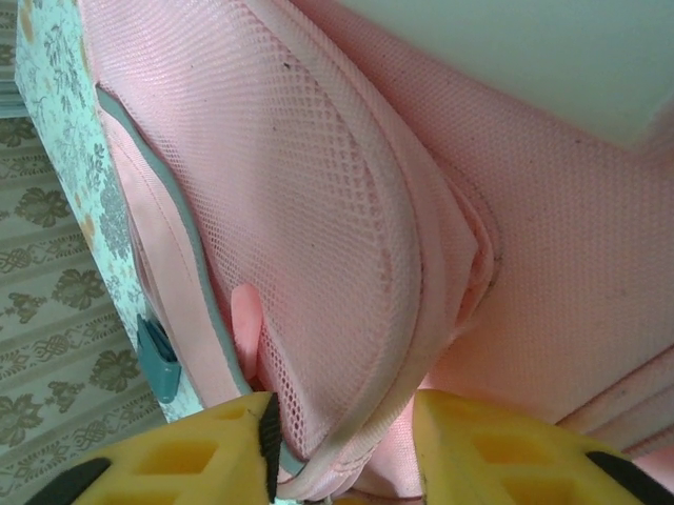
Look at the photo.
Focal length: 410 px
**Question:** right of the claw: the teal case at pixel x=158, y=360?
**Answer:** no

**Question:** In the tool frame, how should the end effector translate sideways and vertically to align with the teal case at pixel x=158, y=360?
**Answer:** left: 20.2 centimeters and down: 23.2 centimeters

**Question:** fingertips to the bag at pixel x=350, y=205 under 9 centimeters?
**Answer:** yes

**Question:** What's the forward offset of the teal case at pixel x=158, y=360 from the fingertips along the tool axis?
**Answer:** 29.6 centimeters

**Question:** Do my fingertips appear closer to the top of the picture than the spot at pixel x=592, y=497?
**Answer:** yes

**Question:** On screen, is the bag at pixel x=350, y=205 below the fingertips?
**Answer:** no

